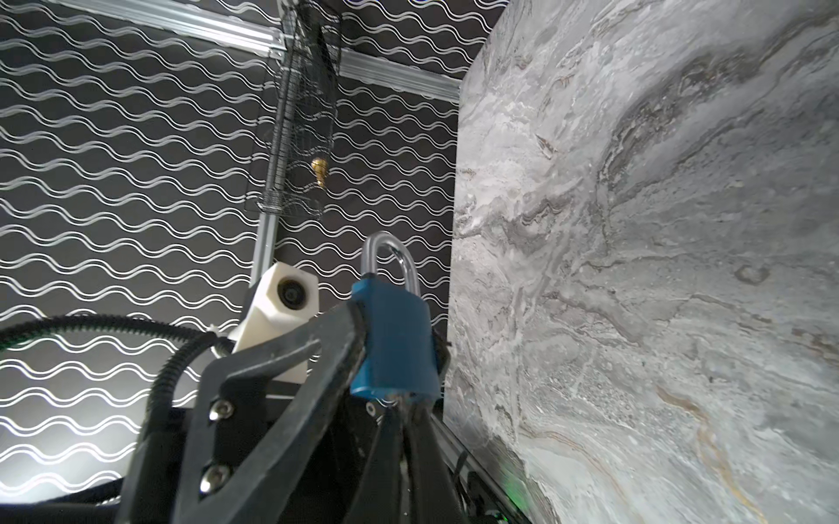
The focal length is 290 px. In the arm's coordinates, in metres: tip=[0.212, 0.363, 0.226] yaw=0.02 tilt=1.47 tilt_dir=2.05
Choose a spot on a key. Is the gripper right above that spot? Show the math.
Key: pixel (400, 398)
Where the gripper would land: (401, 421)
Error right in the picture ≈ 0.005 m
Error up in the picture ≈ 0.006 m
Picture right, in the arm's axes = (cos(yaw), sin(yaw)) = (cos(0.02), sin(0.02)) = (1.000, 0.020)
Picture up, in the arm's axes = (-sin(yaw), cos(yaw)) = (-0.020, 1.000)
Move = error right · picture right + error up · picture up = 0.005 · (1.000, 0.020) + 0.006 · (-0.020, 1.000) = (0.005, 0.006) m
Target = tip + move = (0.212, 0.363) + (0.005, 0.006) = (0.217, 0.369) m
Distance to move = √(0.005² + 0.006²) = 0.008 m
Lined up (within 0.02 m)? 0.008 < 0.02, so yes
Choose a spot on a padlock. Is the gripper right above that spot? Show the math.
Padlock: pixel (394, 345)
Where the gripper would land: (401, 421)
Error right in the picture ≈ 0.010 m (measured in the arm's xy plane; from this camera angle, the point appears left of the landing spot)
Error up in the picture ≈ 0.020 m
Picture right, in the arm's axes = (cos(yaw), sin(yaw)) = (cos(0.02), sin(0.02)) = (1.000, 0.020)
Picture up, in the arm's axes = (-sin(yaw), cos(yaw)) = (-0.020, 1.000)
Move = error right · picture right + error up · picture up = 0.010 · (1.000, 0.020) + 0.020 · (-0.020, 1.000) = (0.010, 0.020) m
Target = tip + move = (0.212, 0.363) + (0.010, 0.020) = (0.222, 0.383) m
Distance to move = √(0.010² + 0.020²) = 0.022 m
Lined up (within 0.02 m)? 0.022 ≥ 0.02, so no
